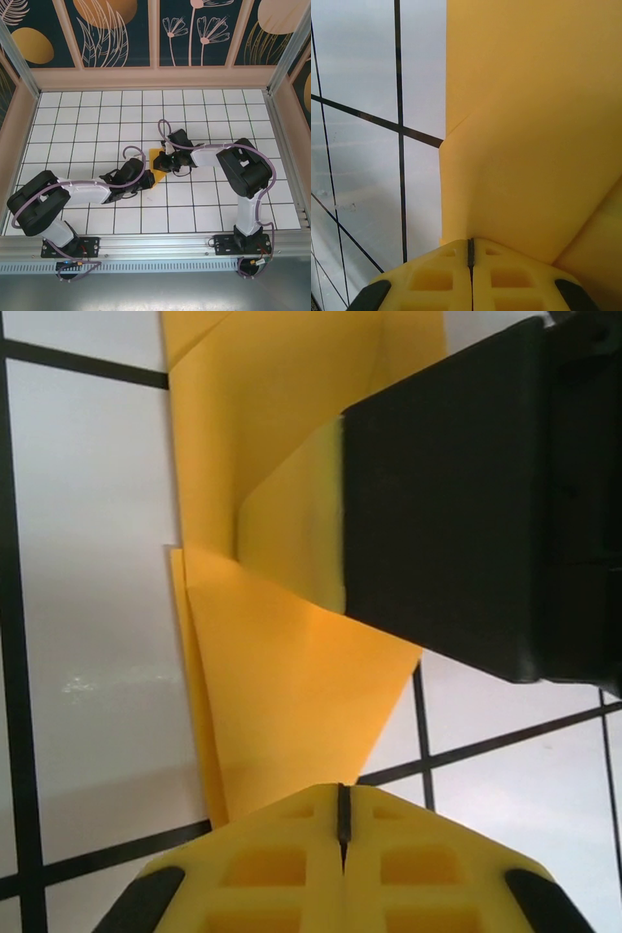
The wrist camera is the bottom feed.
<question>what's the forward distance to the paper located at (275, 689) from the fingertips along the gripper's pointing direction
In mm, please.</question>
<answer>About 34 millimetres.</answer>
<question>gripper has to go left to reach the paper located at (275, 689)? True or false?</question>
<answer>True.</answer>
